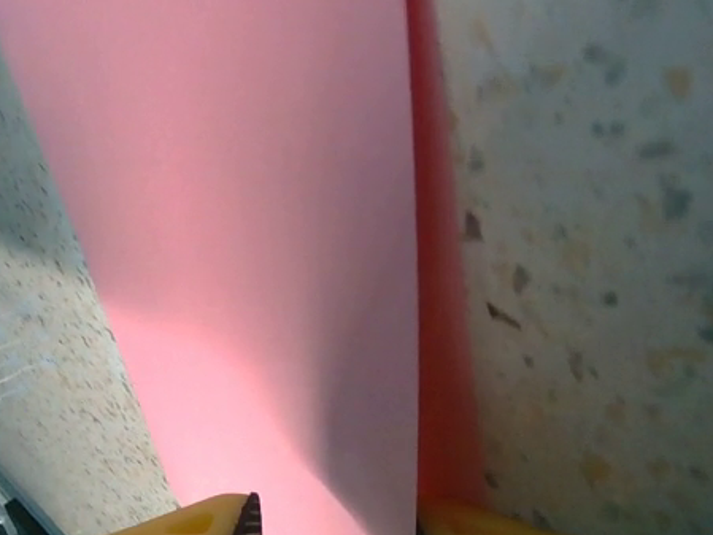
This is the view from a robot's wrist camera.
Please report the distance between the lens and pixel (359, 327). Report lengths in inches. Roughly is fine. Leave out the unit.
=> 3
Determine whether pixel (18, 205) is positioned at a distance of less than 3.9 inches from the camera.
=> no
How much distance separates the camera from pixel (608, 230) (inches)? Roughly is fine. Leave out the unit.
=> 2
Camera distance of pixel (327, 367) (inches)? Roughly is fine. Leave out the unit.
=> 4
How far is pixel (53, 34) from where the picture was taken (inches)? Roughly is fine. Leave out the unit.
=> 4
